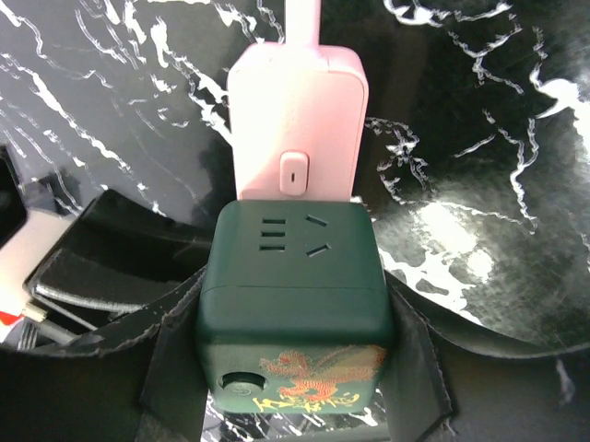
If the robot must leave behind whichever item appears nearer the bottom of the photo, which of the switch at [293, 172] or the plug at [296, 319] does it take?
the switch
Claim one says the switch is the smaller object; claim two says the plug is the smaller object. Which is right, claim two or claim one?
claim one
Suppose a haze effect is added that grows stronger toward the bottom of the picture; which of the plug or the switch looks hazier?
the plug
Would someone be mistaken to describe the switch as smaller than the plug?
no
